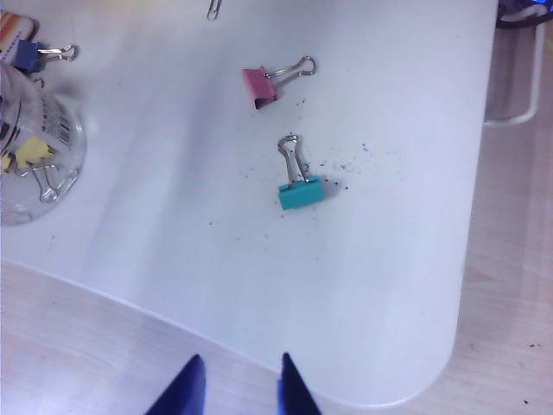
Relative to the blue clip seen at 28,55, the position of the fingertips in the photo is lower.
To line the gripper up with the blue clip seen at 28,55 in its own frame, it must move 21 millimeters up.
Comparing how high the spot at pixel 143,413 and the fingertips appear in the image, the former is lower.
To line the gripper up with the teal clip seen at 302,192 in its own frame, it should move 18 millimeters right and 31 millimeters down.
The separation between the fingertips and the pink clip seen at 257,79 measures 206 millimeters.
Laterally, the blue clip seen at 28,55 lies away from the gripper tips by 196 millimeters left.
